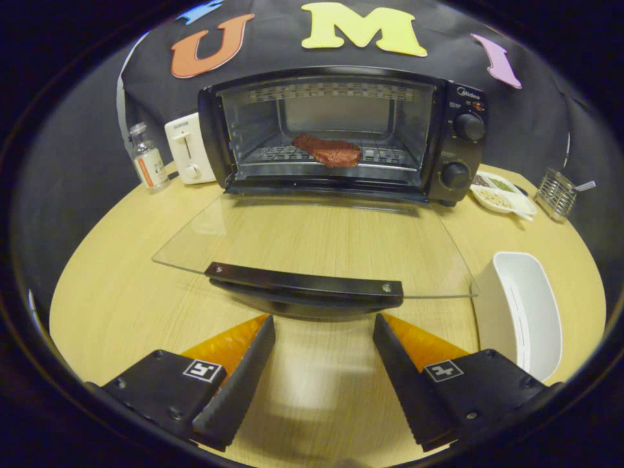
- more remote of the spot at pixel (487, 169) and the black toaster oven at (457, 140): the spot at pixel (487, 169)
- spatial distance the divided snack plate at (500, 193) to the small white toaster at (189, 148): 568 mm
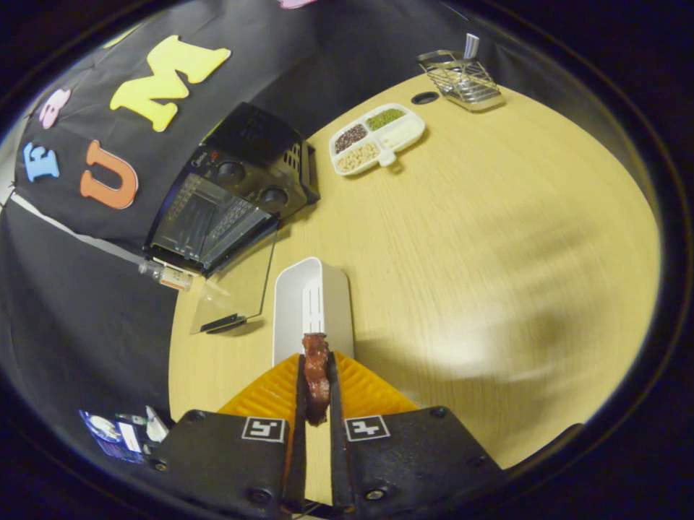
- more remote of the small bottle at (165, 274) and the white oblong tray at (311, 292): the small bottle
- spatial distance the dark handle at (223, 324) to the white divided dish at (377, 137): 407 mm
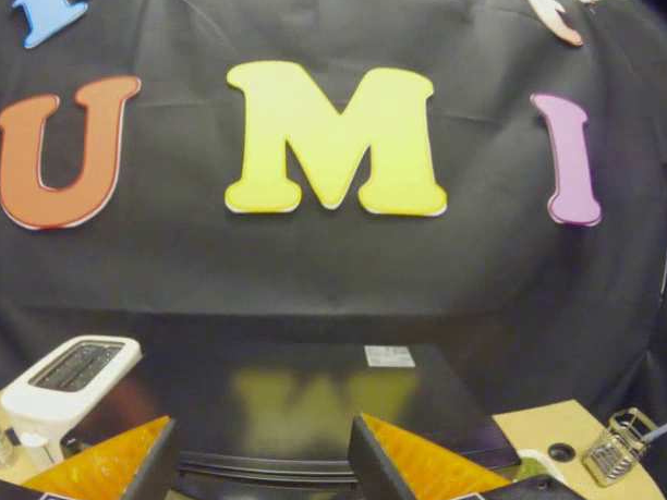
- more remote of the white pop-up toaster at (74, 386) and the spot at pixel (28, 69): the spot at pixel (28, 69)
- spatial distance the white pop-up toaster at (74, 386) to the black toaster oven at (312, 397): 259 mm
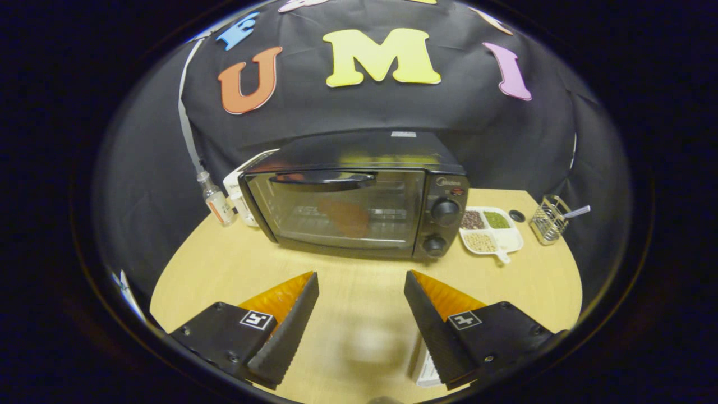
- more remote of the wooden tabletop at (359, 280) and the toaster oven at (359, 196): the wooden tabletop
- spatial distance the toaster oven at (359, 196) to the white divided dish at (507, 240): 327 mm
